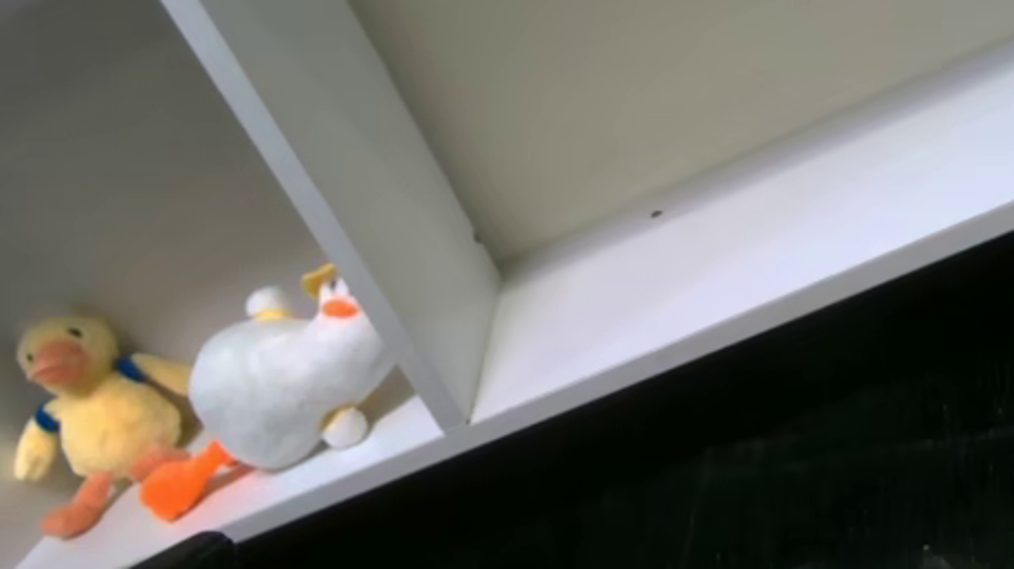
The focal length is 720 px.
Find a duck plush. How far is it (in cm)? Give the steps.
Location: (108, 416)
Edge pixels: (99, 518), (103, 322)
Size in the image = sqrt((103 - 99)^2 + (518 - 322)^2) = 196 px
Physical size ≈ 12.8 cm
Distance from the camera = focal length * physical size / size in the image = 720 * 12.8 / 196 = 47.0 cm
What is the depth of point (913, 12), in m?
0.455
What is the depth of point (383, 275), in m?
0.316
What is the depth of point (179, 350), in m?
0.501
